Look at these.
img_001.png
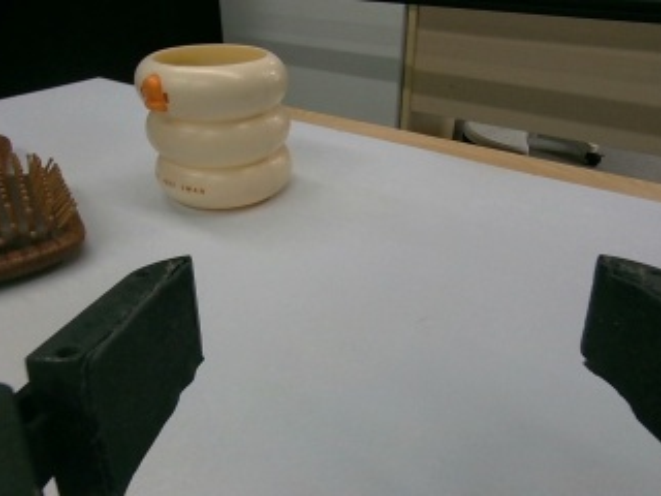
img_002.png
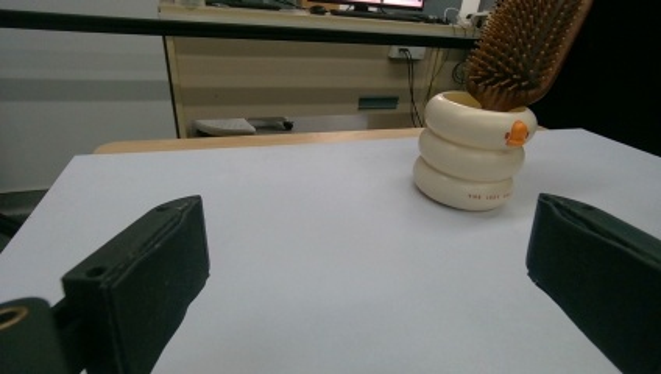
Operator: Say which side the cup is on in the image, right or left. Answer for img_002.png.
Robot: right
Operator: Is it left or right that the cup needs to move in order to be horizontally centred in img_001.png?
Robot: right
